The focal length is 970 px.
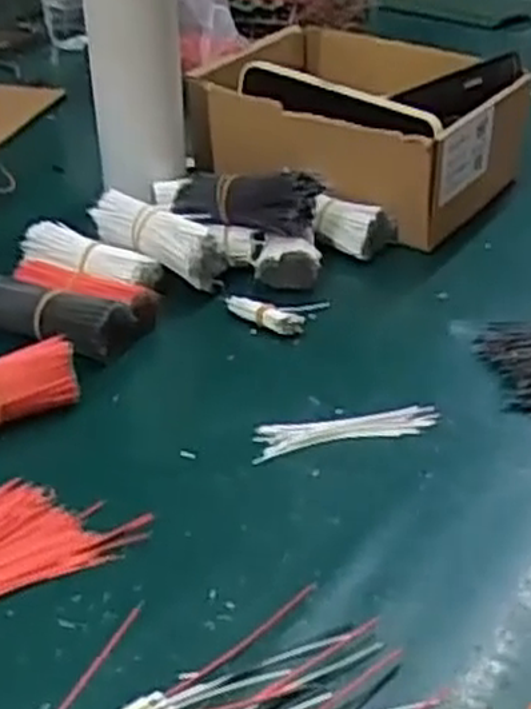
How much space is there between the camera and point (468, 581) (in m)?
0.416

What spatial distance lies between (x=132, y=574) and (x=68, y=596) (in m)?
0.028

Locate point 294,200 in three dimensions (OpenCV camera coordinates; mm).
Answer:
(18, -97, 619)

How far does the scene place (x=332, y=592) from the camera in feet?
1.361

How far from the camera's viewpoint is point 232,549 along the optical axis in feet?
1.440

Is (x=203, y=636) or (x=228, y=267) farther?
(x=228, y=267)

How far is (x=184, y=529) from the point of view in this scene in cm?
45.1

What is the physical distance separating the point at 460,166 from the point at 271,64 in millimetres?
155

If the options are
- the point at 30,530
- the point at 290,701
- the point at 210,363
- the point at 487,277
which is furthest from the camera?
the point at 487,277

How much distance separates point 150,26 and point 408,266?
241mm

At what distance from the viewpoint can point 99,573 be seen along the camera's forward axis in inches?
16.70

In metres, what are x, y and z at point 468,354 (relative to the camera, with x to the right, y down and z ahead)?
(0.120, 0.000, 0.568)

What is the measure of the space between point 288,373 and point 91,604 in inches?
7.69

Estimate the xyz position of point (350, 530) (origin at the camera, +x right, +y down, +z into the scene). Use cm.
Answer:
(3.9, 8.2, 44.8)

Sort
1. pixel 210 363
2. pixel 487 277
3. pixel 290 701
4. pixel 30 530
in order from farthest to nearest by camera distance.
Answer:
pixel 487 277, pixel 210 363, pixel 30 530, pixel 290 701

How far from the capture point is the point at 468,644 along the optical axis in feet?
1.271

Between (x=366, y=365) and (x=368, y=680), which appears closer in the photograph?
(x=368, y=680)

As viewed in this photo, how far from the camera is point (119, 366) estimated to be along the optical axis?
554mm

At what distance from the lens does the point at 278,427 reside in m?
0.510

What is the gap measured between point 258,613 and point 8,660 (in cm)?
10.2

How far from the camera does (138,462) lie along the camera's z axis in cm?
48.4

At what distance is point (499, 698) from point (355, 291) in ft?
1.067

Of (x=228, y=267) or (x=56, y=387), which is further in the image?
(x=228, y=267)
